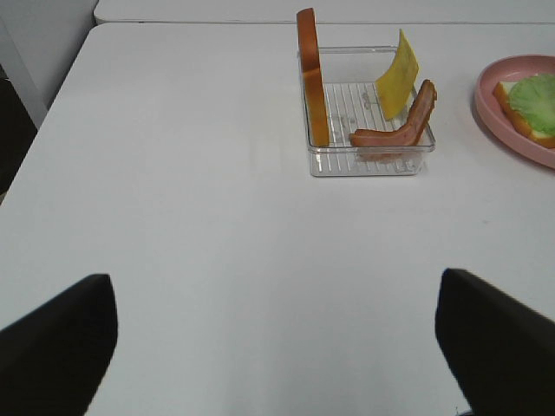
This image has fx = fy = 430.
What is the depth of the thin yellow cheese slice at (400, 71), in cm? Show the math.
True span ≈ 8.3 cm
Endpoints: (382, 111), (411, 48)
Apparent span = √((411 − 382)² + (111 − 48)²) = 69 px
Depth = focal length × true span / apparent span = 430 × 8.3 / 69 = 51.7 cm
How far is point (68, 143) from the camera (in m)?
0.51
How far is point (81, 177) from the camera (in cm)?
47.6
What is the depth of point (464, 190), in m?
0.47
